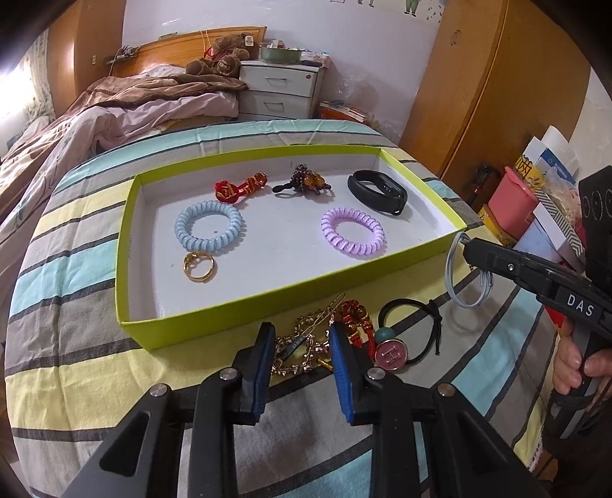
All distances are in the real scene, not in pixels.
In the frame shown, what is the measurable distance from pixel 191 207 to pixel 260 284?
0.300ft

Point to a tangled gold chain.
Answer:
[302,345]

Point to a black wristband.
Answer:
(377,192)

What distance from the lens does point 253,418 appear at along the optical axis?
6.4cm

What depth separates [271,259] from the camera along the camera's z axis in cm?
16.4

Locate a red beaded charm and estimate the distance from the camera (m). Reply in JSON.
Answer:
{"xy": [356, 318], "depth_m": 0.143}

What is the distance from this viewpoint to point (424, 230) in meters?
0.22

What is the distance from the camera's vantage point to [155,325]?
9.3 centimetres

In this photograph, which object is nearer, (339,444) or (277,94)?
(339,444)

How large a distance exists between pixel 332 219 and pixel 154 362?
16.6cm

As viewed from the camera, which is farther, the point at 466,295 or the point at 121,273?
the point at 466,295

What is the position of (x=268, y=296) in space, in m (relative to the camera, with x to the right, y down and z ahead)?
(-0.017, 0.014, 0.114)

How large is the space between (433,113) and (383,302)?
1.22 m

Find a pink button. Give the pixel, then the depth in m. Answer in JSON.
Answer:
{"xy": [390, 354], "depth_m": 0.126}

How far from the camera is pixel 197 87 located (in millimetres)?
733

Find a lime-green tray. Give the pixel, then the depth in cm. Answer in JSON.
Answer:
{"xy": [214, 314], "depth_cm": 10.7}

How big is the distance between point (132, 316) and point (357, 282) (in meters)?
0.14

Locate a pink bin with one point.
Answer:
[513,203]

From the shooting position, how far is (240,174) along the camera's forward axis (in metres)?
0.21

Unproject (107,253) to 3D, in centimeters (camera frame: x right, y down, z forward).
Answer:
(-15.9, -1.2, 14.2)

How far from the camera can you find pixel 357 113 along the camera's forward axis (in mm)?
1218

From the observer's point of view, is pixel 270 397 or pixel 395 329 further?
pixel 395 329

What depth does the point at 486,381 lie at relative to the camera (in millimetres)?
125
